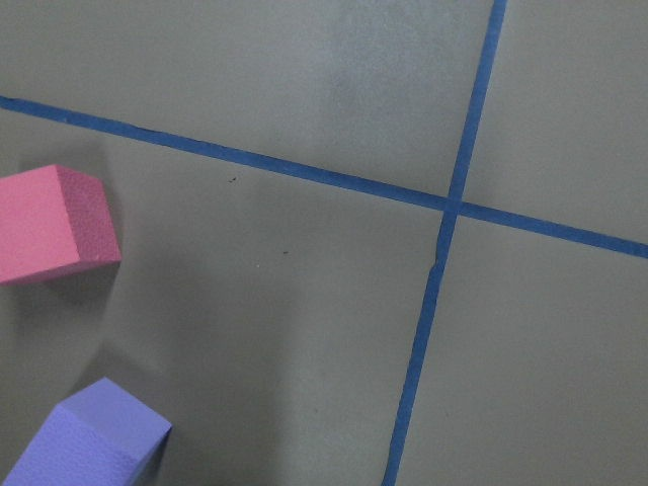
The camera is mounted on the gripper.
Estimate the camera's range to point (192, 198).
0.334 m

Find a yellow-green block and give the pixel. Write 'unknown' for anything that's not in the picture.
unknown

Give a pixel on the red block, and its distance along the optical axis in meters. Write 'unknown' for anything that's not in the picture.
(52, 224), 0.275 m

